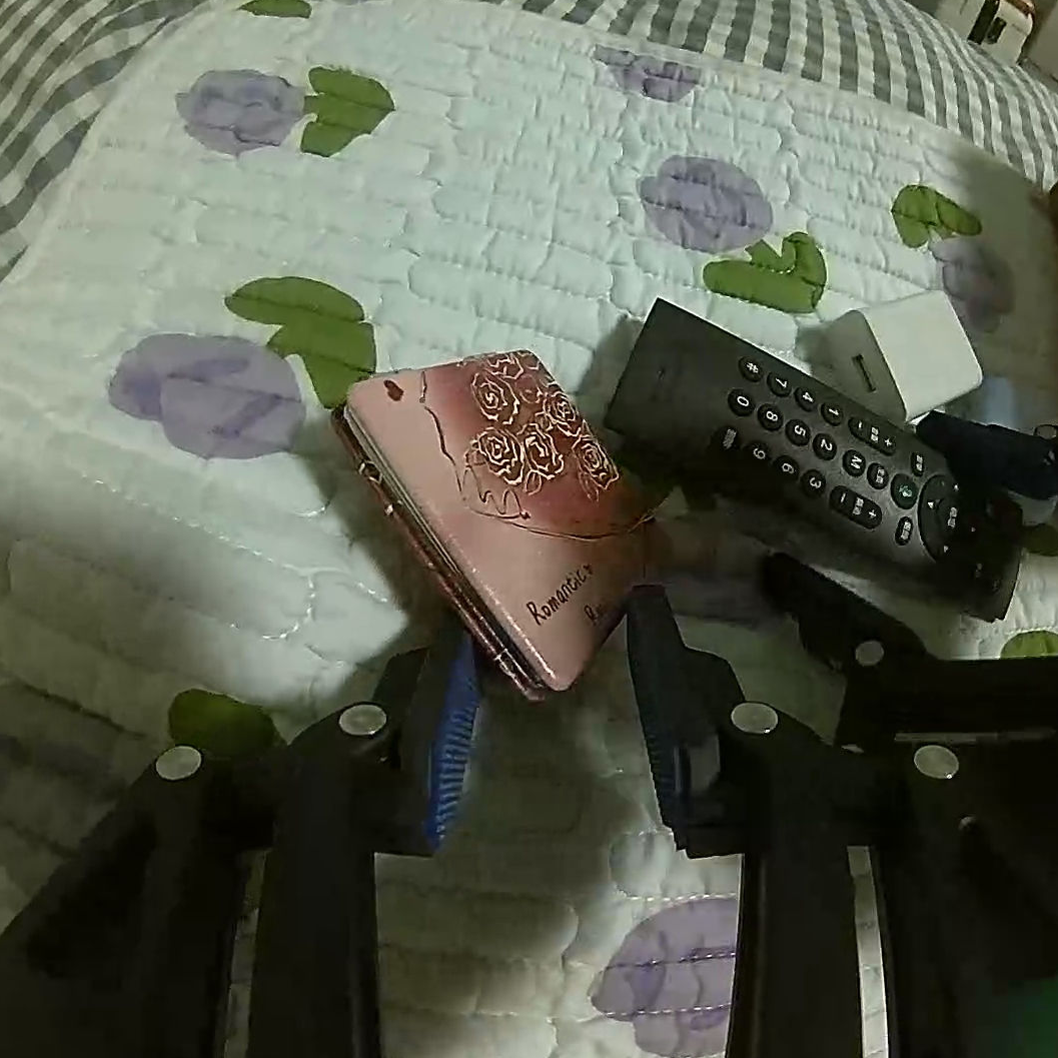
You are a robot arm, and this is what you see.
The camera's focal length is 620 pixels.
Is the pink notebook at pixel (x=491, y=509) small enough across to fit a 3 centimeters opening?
No.

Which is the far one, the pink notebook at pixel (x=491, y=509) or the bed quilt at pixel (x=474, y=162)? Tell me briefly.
The bed quilt, I'd say.

